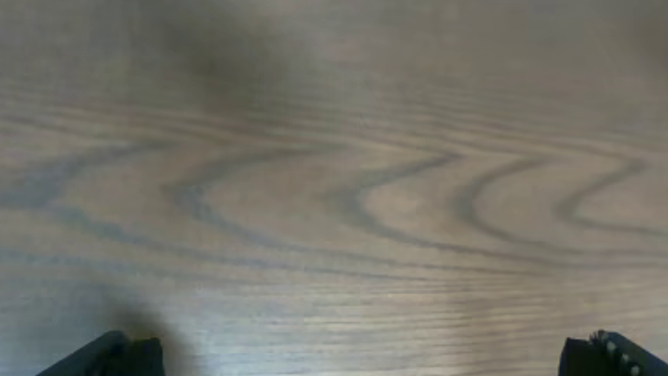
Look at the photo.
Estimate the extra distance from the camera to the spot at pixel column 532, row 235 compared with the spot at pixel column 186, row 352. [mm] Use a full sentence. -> The extra depth of the spot at pixel column 532, row 235 over the spot at pixel column 186, row 352 is 362 mm.
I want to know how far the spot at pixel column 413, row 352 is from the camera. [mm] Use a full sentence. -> The spot at pixel column 413, row 352 is at a depth of 406 mm.
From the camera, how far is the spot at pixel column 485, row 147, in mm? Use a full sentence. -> The estimated depth of the spot at pixel column 485, row 147 from the camera is 458 mm.
